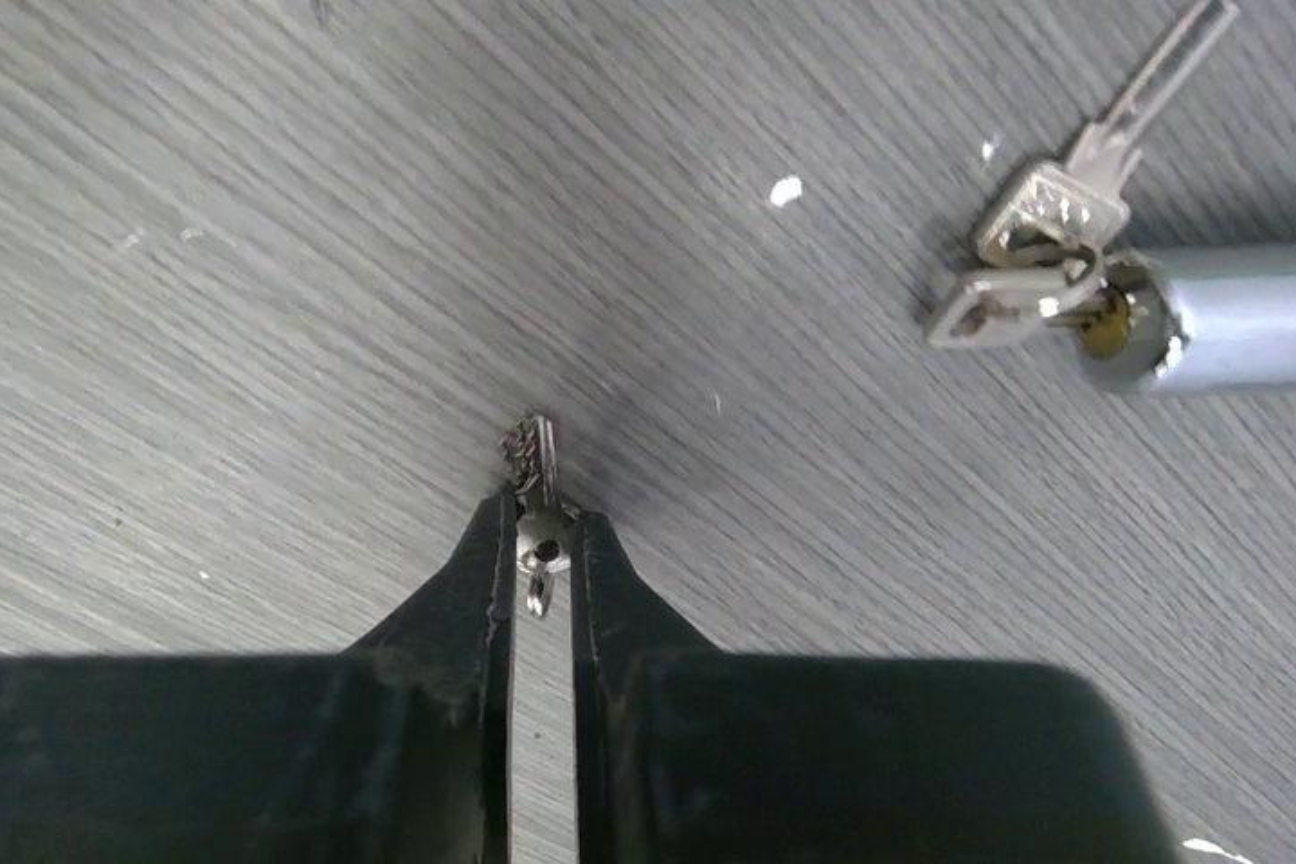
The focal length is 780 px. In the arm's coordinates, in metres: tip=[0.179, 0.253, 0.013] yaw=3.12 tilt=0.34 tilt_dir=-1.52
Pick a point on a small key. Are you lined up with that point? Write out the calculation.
Small key: pixel (1061, 202)
Where the gripper would land: (548, 513)
Offset right in the picture ~ 0.077 m
Offset up in the picture ~ 0.063 m
Picture right, in the arm's axes = (cos(yaw), sin(yaw)) = (cos(3.12), sin(3.12)) = (-1.000, 0.022)
Picture up, in the arm's axes = (-sin(yaw), cos(yaw)) = (-0.022, -1.000)
Move = offset right * picture right + offset up * picture up = 0.077 * (-1.000, 0.022) + 0.063 * (-0.022, -1.000) = (-0.078, -0.061) m
New position = tip + move = (0.179, 0.253) + (-0.078, -0.061) = (0.101, 0.192) m
Distance to move = sqrt((-0.078)**2 + (-0.061)**2) = 0.099 m
Lined up (within 0.02 m)? 0.099 >= 0.02, so no
